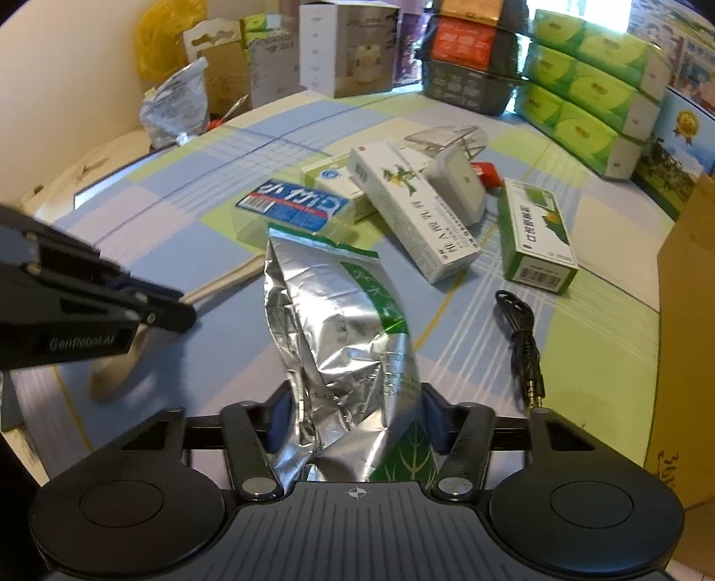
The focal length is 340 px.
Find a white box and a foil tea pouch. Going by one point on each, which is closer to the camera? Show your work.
White box: at (440, 245), depth ≈ 21.5 cm
Foil tea pouch: at (336, 319), depth ≈ 13.5 cm
Compare the depths: 13.5 < 21.5
Closer: foil tea pouch
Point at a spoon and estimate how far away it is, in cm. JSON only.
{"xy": [110, 372], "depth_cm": 17.1}
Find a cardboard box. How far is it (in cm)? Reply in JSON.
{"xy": [348, 41], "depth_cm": 42.1}
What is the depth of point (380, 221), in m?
0.275
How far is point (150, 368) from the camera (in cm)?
17.5
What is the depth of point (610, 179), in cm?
38.8
